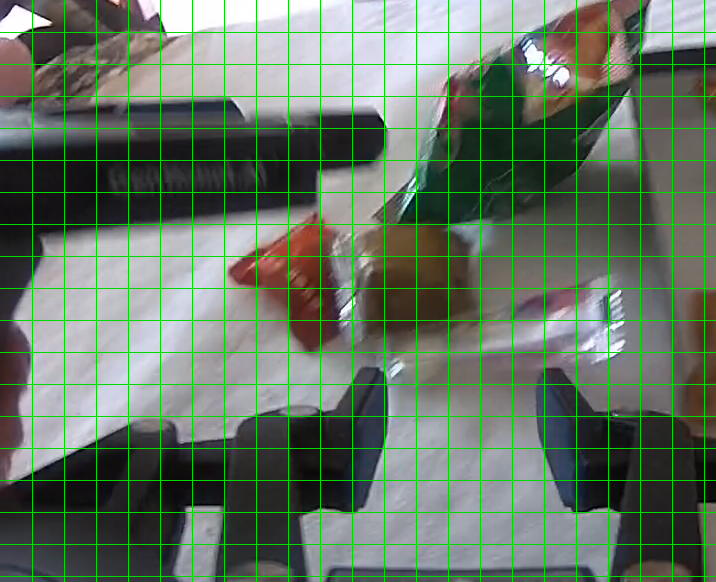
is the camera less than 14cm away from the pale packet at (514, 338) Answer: No.
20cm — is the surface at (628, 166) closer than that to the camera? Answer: No.
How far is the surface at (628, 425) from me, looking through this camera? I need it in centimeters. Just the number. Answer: 9.1
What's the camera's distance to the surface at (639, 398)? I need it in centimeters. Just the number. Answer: 21.6
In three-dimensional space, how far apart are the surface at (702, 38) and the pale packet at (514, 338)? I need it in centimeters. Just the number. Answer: 28.5
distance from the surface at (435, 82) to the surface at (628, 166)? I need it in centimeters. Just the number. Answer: 16.7
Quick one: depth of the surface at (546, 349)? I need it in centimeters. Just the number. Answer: 23.5
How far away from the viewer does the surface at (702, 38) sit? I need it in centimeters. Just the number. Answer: 37.9
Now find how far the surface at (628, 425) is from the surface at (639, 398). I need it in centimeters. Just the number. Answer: 13.8
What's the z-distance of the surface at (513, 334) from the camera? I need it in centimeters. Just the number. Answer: 23.6
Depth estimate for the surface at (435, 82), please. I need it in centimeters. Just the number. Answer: 43.1
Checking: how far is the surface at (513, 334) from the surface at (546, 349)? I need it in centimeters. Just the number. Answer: 1.3
